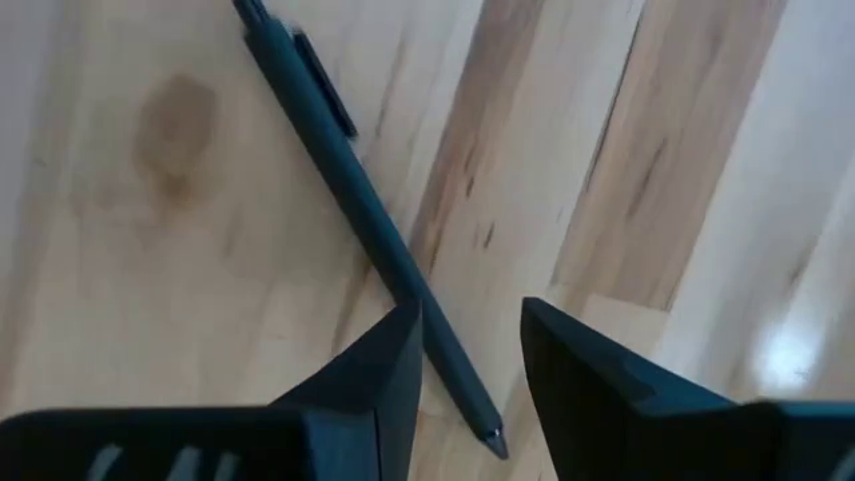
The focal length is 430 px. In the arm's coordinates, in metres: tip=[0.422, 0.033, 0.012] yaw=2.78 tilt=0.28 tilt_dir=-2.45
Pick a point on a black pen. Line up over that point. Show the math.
Black pen: pixel (283, 54)
Spot straight below the gripper: (463, 298)
Offset right in the picture: about -0.047 m
Offset up in the picture: about 0.064 m
Picture right, in the arm's axes = (cos(yaw), sin(yaw)) = (cos(2.78), sin(2.78)) = (-0.935, 0.354)
Picture up, in the arm's axes = (-sin(yaw), cos(yaw)) = (-0.354, -0.935)
Move = offset right * picture right + offset up * picture up = -0.047 * (-0.935, 0.354) + 0.064 * (-0.354, -0.935) = (0.021, -0.076) m
Target = tip + move = (0.422, 0.033) + (0.021, -0.076) = (0.443, -0.043) m
Distance to move = sqrt(0.021^2 + (-0.076)^2) = 0.079 m
Lined up before the move (within 0.02 m)? 0.079 >= 0.02, so no
